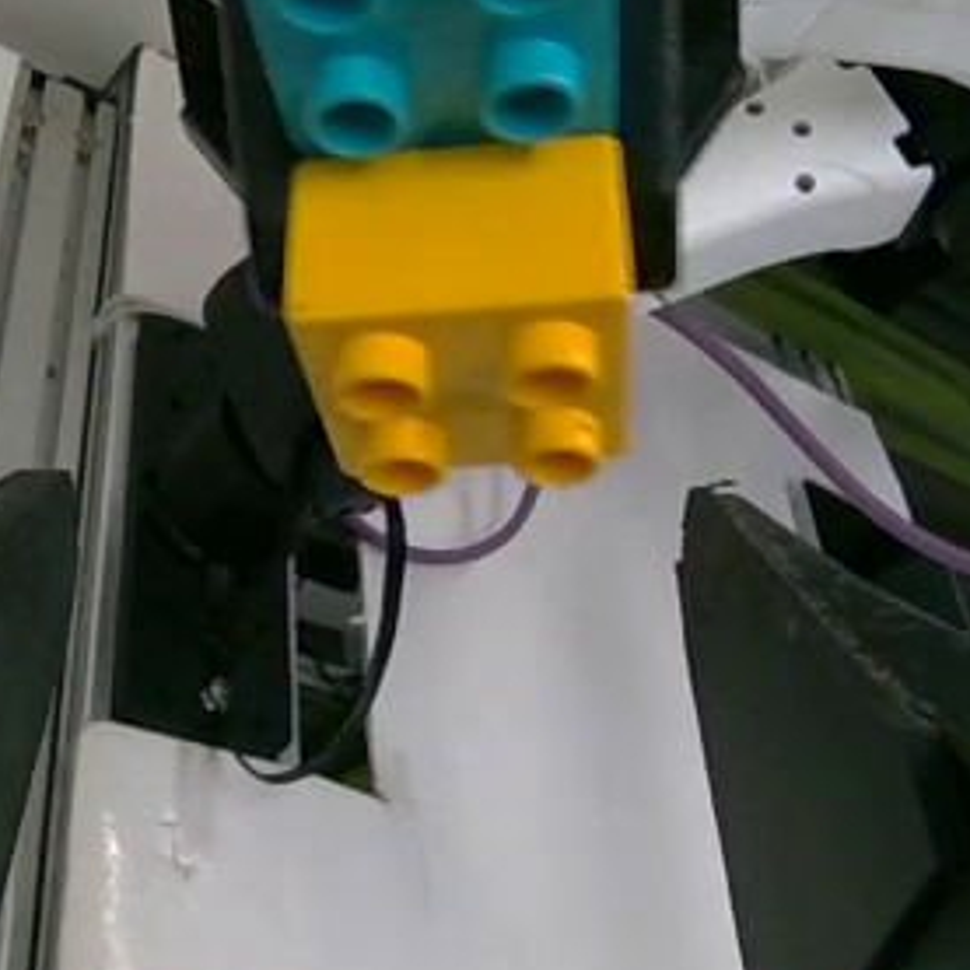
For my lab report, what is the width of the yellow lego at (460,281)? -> approximately 3 centimeters
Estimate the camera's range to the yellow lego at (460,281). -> approximately 13 centimeters
